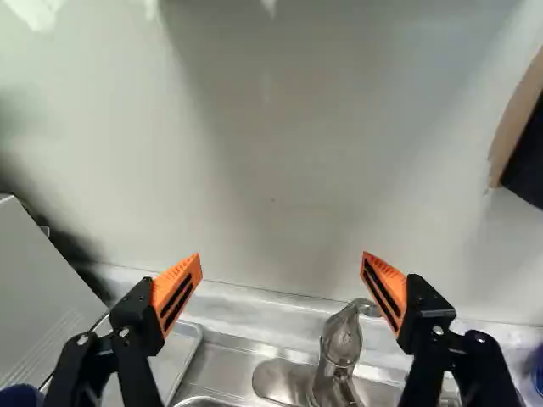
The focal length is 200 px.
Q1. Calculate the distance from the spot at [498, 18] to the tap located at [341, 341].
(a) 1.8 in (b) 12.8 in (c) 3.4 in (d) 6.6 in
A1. b

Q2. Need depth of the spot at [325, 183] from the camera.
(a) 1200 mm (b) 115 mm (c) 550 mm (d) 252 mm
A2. d

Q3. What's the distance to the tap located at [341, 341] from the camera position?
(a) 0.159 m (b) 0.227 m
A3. b

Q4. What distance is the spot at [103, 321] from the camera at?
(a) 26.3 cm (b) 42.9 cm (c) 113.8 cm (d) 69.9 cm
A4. b

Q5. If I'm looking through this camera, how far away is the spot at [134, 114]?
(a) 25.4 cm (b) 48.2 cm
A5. a

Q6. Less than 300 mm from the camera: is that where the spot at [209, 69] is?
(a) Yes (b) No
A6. a

